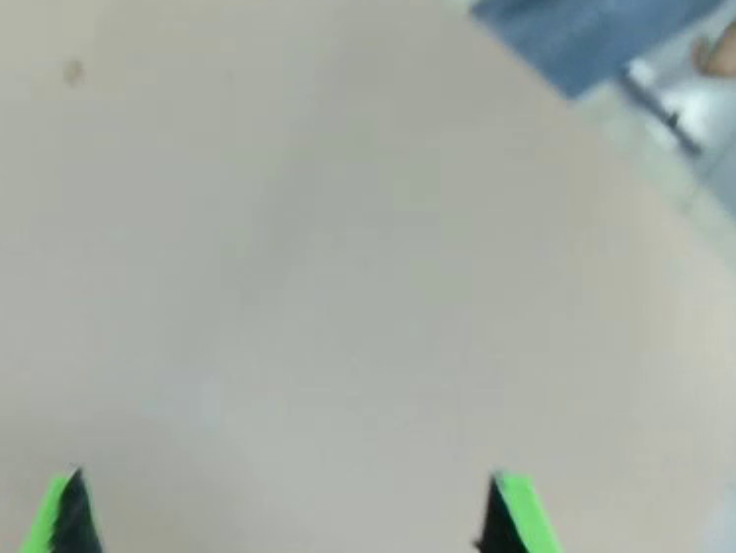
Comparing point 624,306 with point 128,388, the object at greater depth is point 624,306.
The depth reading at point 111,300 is 383 millimetres.
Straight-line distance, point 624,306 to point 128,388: 373 millimetres.
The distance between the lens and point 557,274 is 516 millimetres.
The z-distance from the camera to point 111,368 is 376 millimetres.
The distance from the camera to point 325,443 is 420 millimetres.
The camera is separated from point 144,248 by 396 millimetres.
